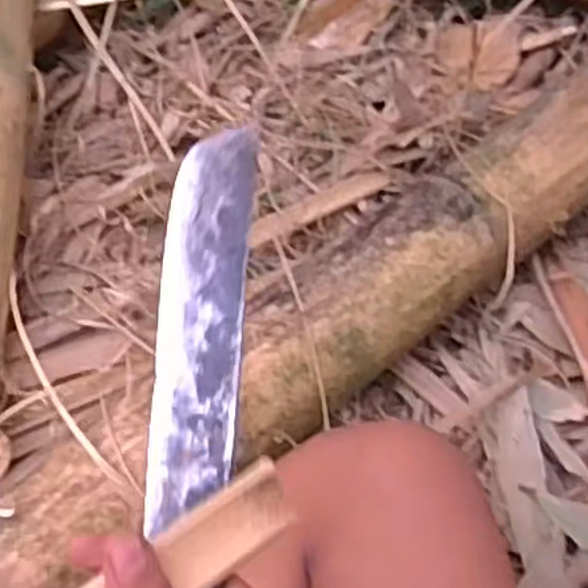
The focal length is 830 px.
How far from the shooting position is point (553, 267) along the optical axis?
79.4cm

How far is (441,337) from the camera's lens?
2.657 ft

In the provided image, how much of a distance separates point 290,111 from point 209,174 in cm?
50.2

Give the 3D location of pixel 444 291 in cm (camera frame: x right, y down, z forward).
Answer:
(12.7, -0.4, 71.8)

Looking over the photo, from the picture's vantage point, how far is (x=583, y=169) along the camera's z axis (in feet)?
2.489

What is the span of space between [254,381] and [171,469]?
290 mm

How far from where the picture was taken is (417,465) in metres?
0.504

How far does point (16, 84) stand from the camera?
2.551ft

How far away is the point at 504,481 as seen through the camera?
0.697 m

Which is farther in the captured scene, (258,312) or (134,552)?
(258,312)

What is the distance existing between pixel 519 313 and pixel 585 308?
0.194 ft

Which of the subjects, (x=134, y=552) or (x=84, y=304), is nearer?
(x=134, y=552)

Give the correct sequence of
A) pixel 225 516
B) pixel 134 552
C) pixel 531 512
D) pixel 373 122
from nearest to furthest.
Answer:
1. pixel 134 552
2. pixel 225 516
3. pixel 531 512
4. pixel 373 122

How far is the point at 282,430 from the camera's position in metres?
0.657

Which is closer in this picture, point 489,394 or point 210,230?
point 210,230

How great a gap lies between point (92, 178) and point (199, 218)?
1.616 ft

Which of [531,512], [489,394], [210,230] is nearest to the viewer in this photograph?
[210,230]

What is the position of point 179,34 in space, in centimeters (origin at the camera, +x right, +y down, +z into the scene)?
(-13.7, -31.3, 96.0)

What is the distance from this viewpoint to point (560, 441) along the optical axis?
70.5 centimetres

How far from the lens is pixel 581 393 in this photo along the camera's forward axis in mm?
747

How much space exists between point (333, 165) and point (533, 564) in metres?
0.403

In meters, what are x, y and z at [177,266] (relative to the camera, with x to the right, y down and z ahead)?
(-0.055, -0.013, 0.386)

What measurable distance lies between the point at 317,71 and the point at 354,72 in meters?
0.043
